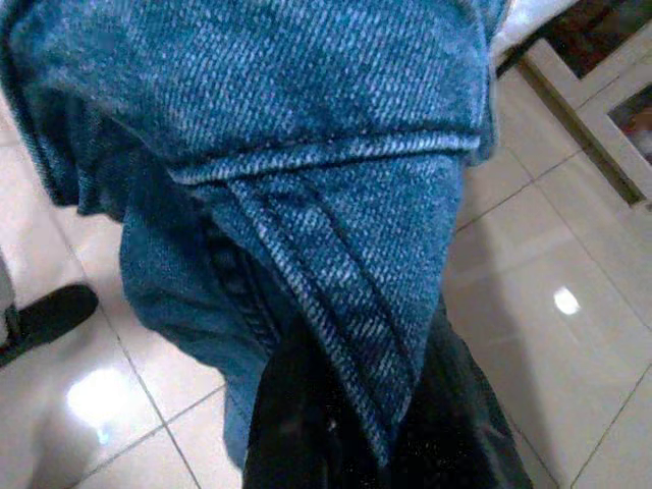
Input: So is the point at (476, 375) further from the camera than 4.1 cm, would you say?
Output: Yes
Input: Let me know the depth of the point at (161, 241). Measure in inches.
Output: ~4.7 in
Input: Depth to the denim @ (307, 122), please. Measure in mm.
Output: ~61 mm
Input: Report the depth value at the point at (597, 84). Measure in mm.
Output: ~1188 mm
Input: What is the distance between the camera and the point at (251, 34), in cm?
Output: ~6.0 cm
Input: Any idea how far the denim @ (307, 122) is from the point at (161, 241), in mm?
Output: ~75 mm
